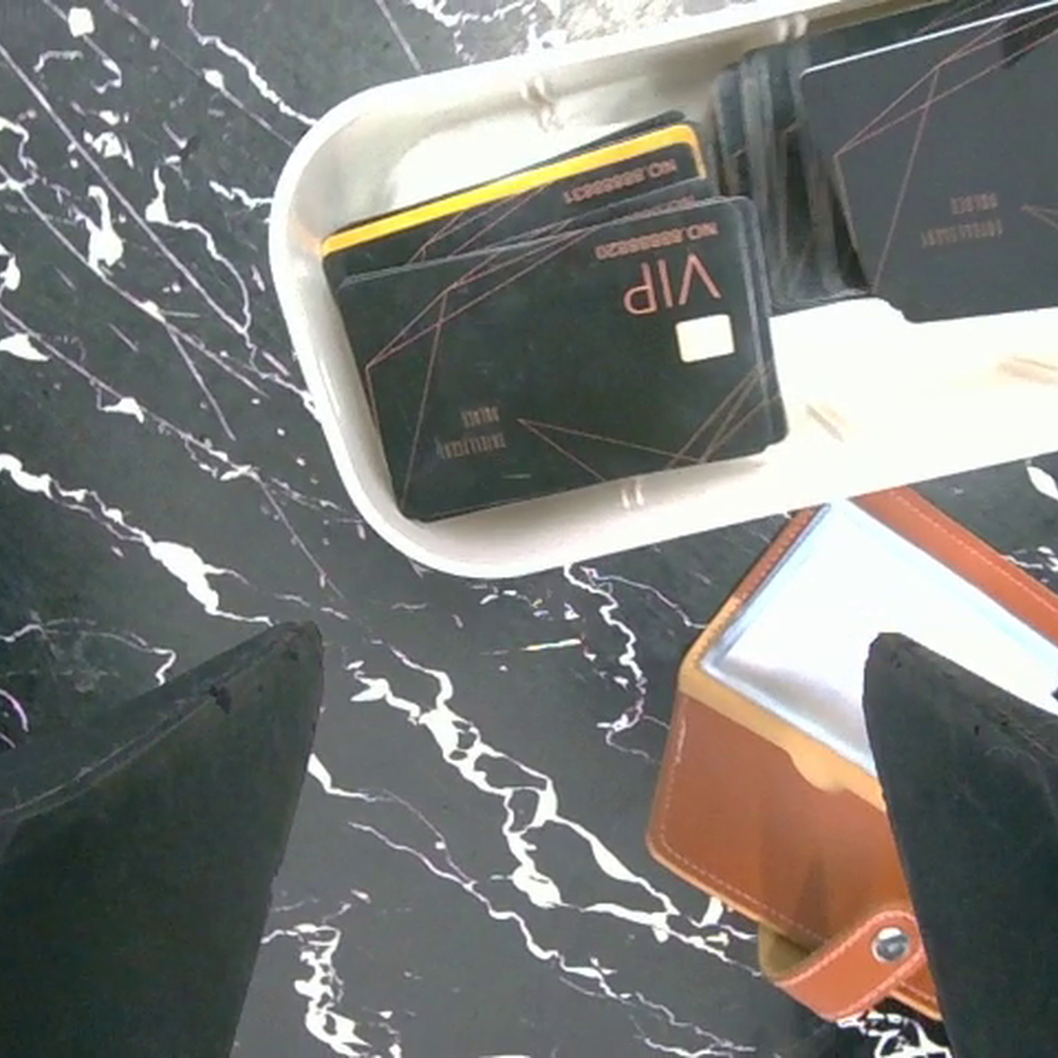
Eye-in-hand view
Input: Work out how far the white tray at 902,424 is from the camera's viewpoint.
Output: 24.1 cm.
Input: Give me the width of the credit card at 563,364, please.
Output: 5.3 cm.
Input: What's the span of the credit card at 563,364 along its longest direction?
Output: 8.7 cm.
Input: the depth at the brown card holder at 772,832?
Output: 27.6 cm.
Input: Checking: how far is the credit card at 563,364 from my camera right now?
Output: 20.5 cm.
